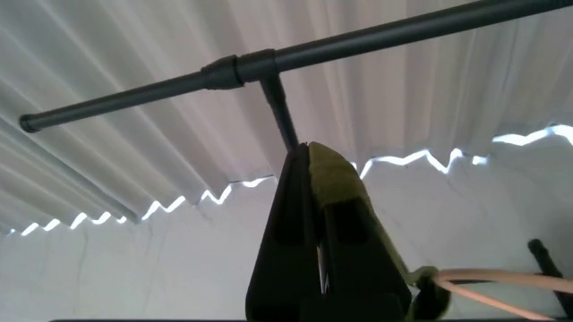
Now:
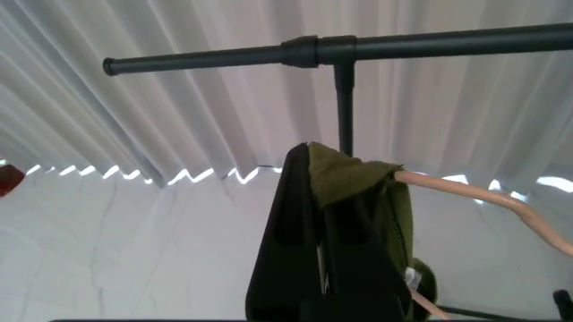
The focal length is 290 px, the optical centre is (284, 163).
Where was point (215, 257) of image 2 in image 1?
[204, 284]
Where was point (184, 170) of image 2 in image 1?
[156, 202]
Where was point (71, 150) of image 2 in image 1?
[29, 208]
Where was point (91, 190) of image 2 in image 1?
[60, 242]
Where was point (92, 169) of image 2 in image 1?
[57, 222]
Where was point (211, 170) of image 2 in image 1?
[182, 197]
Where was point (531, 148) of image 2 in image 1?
[480, 113]
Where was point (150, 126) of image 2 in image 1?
[110, 166]
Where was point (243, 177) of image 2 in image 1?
[217, 197]
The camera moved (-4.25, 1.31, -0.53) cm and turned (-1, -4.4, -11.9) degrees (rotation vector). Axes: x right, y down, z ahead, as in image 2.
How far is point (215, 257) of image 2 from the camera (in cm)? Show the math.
Same point in image 1: (204, 284)
Lens distortion: small
Without the rotation = (204, 284) rotated by (1, 4.4, 11.9) degrees = (206, 259)
Parallax in x = 206 - 215 = -9 px, too small to triangulate
Depth ≈ 139.0 cm
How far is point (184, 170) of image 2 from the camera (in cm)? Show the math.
Same point in image 1: (156, 202)
Lens distortion: small
Without the rotation = (156, 202) rotated by (1, 4.4, 11.9) degrees = (177, 172)
Parallax in x = 177 - 184 = -7 px, too small to triangulate
Depth ≈ 172.3 cm
